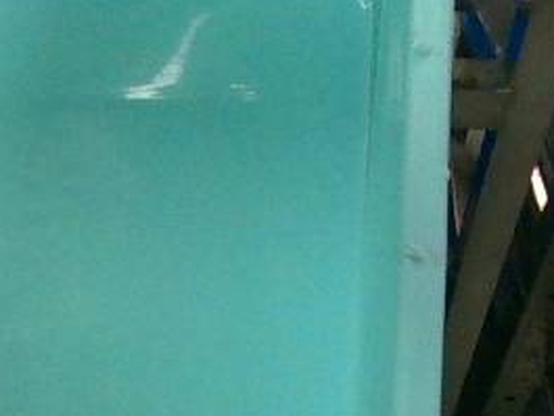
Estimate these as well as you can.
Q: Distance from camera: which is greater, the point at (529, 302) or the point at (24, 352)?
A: The point at (529, 302)
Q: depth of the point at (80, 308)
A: 17.5 centimeters
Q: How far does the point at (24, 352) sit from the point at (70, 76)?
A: 6.2 centimeters
